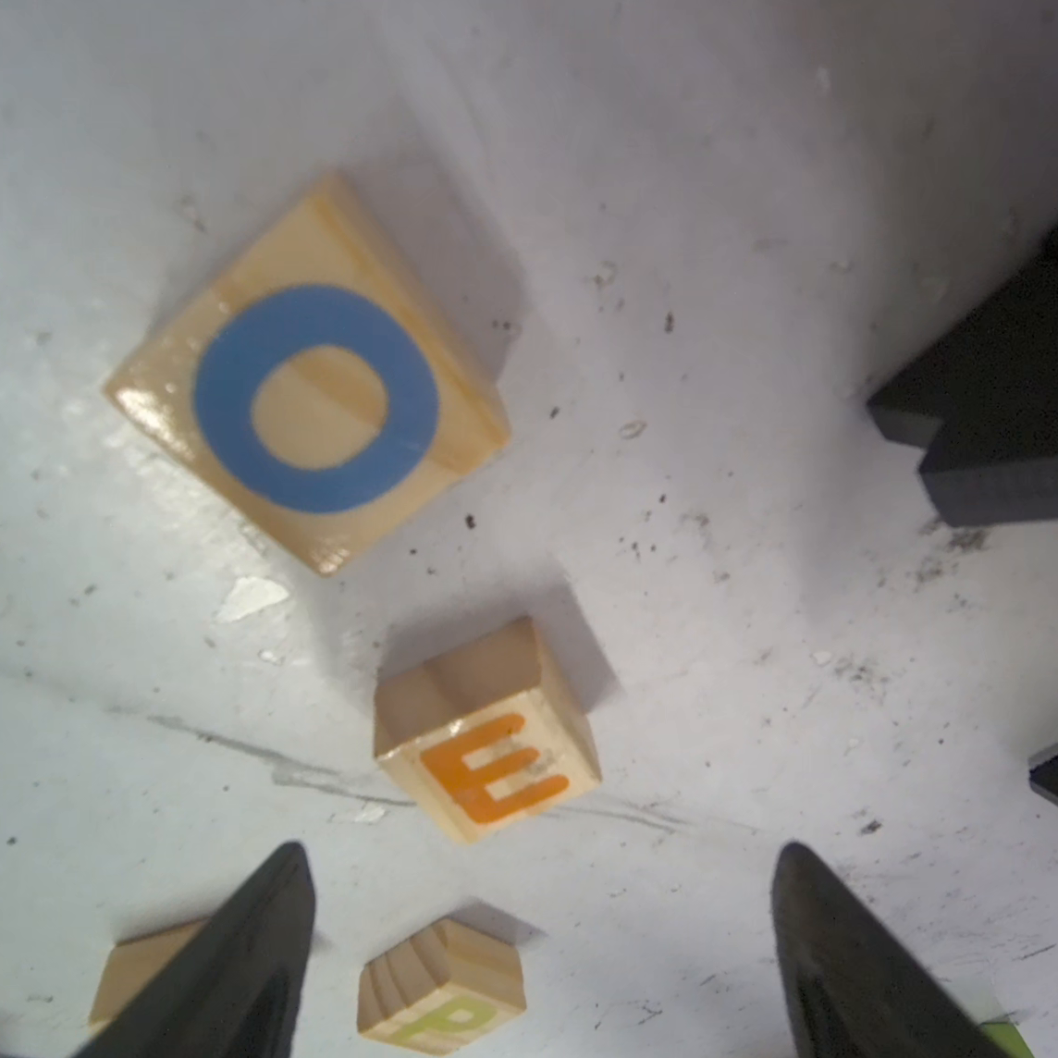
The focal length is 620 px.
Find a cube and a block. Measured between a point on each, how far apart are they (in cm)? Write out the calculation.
Cube: at (438, 994), depth ≈ 14.4 cm
Block: at (309, 386), depth ≈ 6.4 cm
Difference across the image ≈ 11.5 cm
Depth difference = 14.4 − 6.4 = 8.0 cm
Straight-line distance = √(difference across the image² + depth difference²) = √(11.5² + 8.0²) = 14.0 cm
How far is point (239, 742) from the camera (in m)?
0.11
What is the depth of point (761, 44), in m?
0.07
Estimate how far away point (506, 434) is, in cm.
7.2
